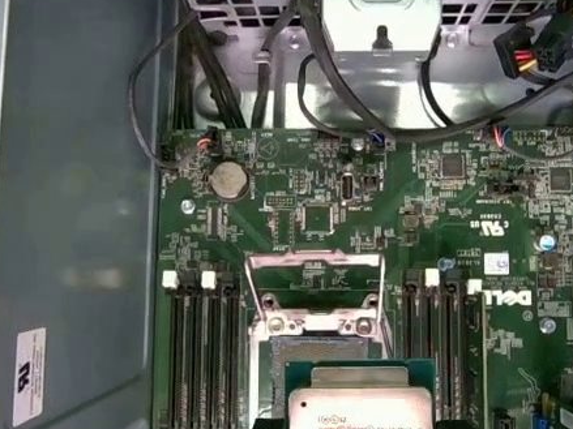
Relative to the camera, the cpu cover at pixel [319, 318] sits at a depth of 10.6 inches.
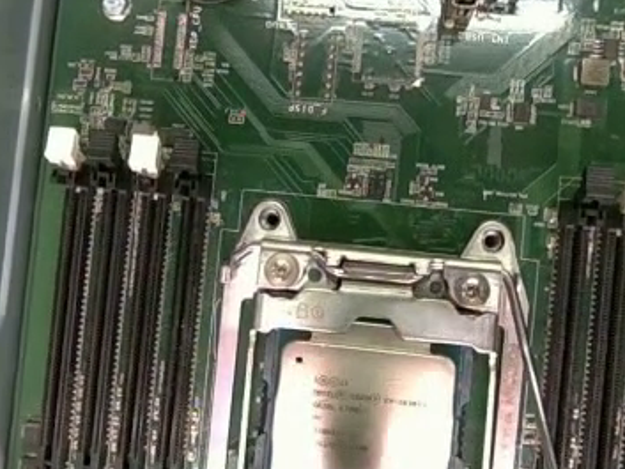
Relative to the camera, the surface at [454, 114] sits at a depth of 6.9 inches.
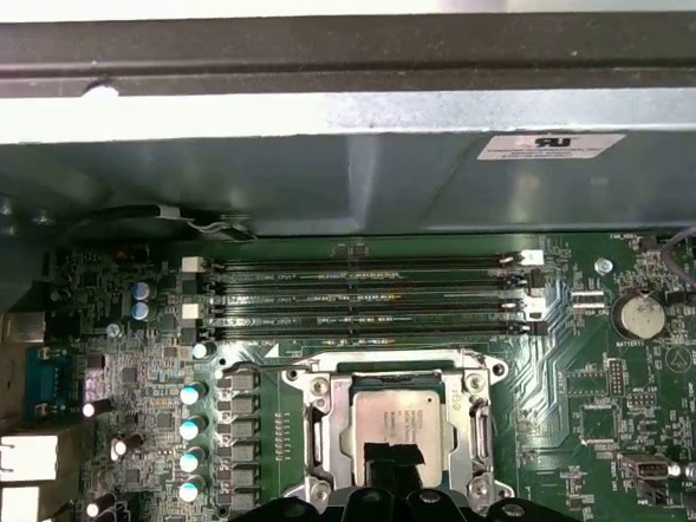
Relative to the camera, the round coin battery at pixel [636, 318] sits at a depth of 8.2 inches.
